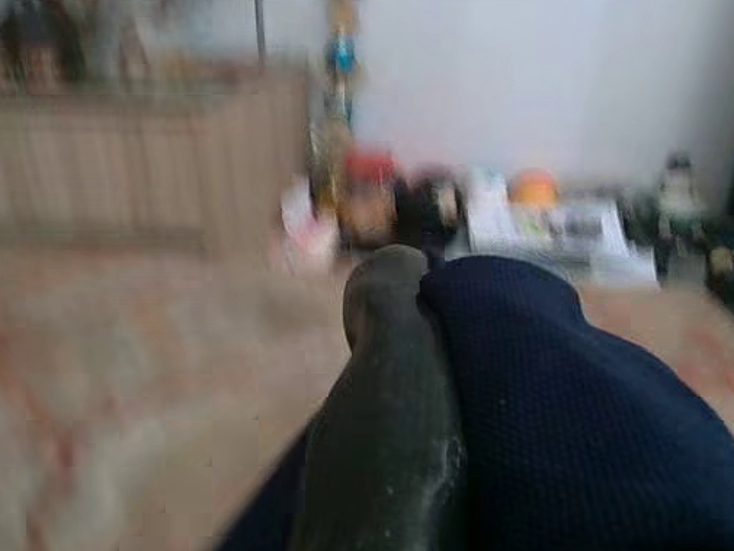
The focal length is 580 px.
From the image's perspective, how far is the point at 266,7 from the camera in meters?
1.099

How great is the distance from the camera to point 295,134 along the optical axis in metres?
1.005

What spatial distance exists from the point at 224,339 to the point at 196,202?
29.8 cm

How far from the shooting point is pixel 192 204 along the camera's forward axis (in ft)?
2.344

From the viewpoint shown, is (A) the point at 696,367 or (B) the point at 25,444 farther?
(A) the point at 696,367

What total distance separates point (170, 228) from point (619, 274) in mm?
664

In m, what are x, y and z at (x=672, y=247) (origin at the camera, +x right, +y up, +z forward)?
(0.541, 0.049, 1.017)

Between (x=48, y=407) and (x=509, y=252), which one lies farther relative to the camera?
(x=509, y=252)

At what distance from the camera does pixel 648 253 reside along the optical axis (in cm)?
98.9

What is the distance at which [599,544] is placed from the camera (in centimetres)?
7.2

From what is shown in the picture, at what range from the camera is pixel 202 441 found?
36.1cm

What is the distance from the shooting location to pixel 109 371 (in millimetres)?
427

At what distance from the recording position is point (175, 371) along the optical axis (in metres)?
0.426

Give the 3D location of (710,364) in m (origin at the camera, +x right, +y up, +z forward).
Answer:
(0.269, -0.070, 0.450)

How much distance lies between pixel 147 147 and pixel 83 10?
38.6 centimetres

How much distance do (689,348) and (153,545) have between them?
412 mm
